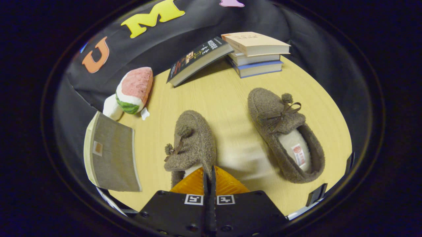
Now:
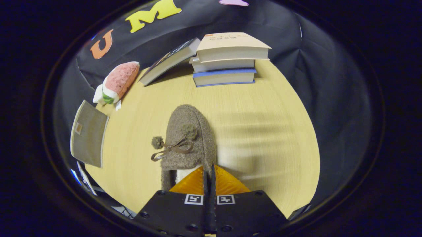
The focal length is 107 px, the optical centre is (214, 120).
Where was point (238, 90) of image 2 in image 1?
[275, 77]
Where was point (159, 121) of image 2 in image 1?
[226, 111]
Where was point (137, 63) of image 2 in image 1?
[150, 68]
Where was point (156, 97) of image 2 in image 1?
[202, 93]
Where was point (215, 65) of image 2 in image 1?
[255, 59]
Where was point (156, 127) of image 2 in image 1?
[227, 117]
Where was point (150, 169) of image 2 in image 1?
[244, 158]
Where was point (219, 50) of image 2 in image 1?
[259, 47]
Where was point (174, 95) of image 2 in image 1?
[224, 87]
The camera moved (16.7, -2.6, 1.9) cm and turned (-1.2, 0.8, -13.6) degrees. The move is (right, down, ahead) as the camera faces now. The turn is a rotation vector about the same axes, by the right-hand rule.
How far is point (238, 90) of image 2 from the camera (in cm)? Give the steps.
Match in image 1: (275, 77)
Lens distortion: too large to triangulate
Estimated depth ≈ 25.4 cm
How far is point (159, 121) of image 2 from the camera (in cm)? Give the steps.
Match in image 1: (226, 111)
Lens distortion: too large to triangulate
Estimated depth ≈ 23.6 cm
